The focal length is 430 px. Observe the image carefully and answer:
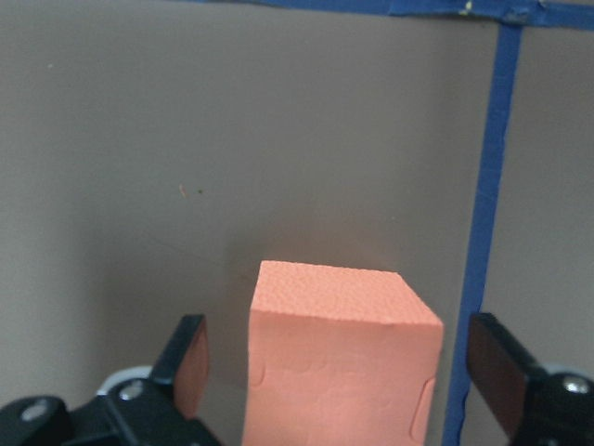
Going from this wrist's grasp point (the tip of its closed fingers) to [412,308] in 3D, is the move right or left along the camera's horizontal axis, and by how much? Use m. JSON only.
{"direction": "right", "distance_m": 0.025}

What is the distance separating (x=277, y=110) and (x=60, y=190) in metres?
0.096

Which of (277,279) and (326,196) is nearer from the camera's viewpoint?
(277,279)

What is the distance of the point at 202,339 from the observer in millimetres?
141

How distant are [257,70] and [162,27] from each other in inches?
1.60

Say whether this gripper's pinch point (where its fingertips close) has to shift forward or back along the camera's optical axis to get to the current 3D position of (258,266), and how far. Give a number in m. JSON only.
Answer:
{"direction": "forward", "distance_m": 0.029}

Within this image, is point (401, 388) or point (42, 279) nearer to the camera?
point (401, 388)

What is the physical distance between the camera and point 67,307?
7.43 inches

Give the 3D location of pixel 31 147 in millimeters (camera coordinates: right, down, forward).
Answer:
(-113, -31, 178)

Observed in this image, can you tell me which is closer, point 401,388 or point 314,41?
point 401,388

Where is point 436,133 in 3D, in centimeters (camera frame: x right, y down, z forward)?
(5.6, -3.7, 18.3)

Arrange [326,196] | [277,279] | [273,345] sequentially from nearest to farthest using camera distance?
[273,345]
[277,279]
[326,196]

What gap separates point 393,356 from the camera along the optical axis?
133 mm

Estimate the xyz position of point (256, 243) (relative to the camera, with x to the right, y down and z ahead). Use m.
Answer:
(-0.021, 0.010, 0.187)

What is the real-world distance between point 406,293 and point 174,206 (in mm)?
101

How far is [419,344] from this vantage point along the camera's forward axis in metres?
0.132

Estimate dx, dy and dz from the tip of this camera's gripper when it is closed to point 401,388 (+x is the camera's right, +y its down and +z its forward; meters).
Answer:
(0.019, 0.013, -0.025)

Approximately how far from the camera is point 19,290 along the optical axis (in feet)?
0.613

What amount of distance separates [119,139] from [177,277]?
6.2 cm

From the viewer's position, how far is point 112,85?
0.576 ft

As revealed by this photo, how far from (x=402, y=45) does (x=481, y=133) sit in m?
0.049

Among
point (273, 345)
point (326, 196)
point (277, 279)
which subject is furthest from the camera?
point (326, 196)

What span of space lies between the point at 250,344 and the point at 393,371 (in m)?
0.045

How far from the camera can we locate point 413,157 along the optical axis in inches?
7.24

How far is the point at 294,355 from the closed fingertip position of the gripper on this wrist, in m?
0.031

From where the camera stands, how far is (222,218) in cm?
18.5

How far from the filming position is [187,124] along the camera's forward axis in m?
0.179
